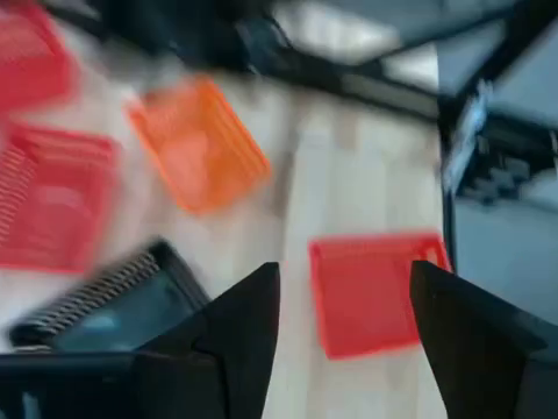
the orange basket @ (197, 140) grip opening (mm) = 118
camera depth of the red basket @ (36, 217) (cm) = 41.5
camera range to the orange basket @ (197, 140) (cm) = 50.4
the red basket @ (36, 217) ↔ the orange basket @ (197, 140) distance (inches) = 8.0
